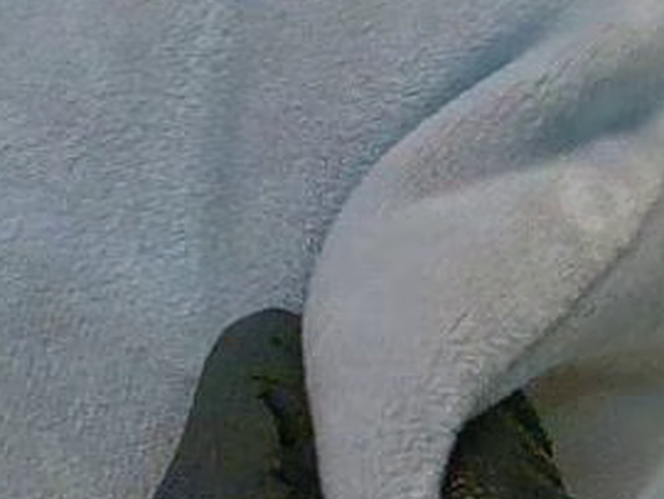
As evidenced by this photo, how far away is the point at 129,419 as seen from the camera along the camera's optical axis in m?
0.097

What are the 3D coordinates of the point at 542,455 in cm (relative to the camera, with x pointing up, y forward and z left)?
(-1.5, 7.2, -1.5)

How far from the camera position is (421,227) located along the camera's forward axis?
8.8 cm

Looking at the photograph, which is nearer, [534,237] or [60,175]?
[534,237]

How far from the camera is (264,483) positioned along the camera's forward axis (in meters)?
0.066

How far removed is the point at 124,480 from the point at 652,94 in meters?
0.067

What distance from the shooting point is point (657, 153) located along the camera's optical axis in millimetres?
102

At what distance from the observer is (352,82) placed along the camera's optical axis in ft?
0.347

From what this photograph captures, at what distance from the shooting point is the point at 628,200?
0.094 metres

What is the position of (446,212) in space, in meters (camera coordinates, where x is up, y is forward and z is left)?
(0.003, 0.089, -0.010)

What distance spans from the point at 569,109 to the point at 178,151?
1.61 inches

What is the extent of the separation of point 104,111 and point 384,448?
0.193 ft

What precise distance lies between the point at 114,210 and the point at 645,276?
55mm

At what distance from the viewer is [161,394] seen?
9.8cm

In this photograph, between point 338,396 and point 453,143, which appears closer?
point 338,396

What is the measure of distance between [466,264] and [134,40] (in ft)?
0.170

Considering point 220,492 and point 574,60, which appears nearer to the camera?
point 220,492

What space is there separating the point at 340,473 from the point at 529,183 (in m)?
0.037

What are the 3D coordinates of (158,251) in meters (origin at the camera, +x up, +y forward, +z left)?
(0.000, 0.105, 0.019)

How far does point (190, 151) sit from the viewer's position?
0.108 meters

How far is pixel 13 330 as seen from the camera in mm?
100
